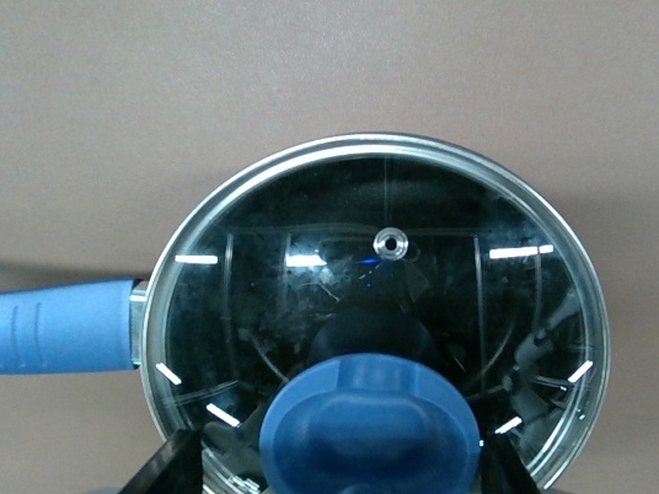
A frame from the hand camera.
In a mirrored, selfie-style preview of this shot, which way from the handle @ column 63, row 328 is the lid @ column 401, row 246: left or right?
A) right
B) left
B)
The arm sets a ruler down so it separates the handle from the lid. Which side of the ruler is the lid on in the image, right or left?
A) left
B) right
B)
